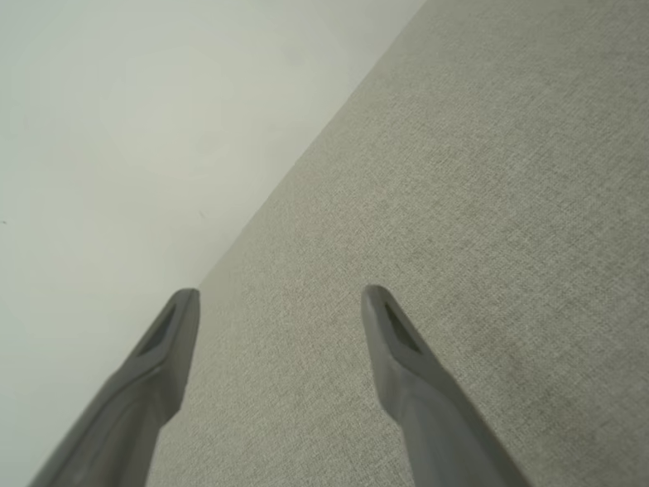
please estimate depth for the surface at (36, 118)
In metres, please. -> It's roughly 0.517 m from the lens.
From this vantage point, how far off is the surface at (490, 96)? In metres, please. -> The surface at (490, 96) sits about 0.236 m away.
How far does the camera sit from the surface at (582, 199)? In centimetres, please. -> Estimated at 16.6 cm.
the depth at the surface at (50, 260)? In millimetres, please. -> Roughly 617 mm from the viewpoint.
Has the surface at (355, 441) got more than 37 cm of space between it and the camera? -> No.
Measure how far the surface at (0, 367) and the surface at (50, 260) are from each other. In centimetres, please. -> 27.3 cm or so.
